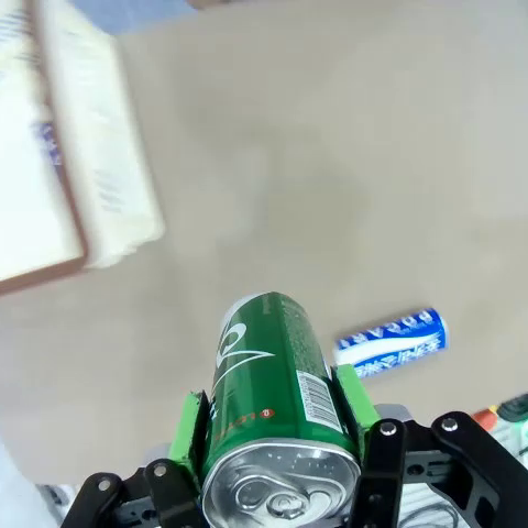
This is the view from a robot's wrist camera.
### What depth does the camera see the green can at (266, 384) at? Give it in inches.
About 4.7 inches.

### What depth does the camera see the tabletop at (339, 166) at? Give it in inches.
About 16.9 inches.

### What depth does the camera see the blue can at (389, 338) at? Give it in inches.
About 17.5 inches.

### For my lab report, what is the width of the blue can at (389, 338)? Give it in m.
About 0.054 metres.

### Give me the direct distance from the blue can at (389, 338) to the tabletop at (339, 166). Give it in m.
About 0.206 metres.

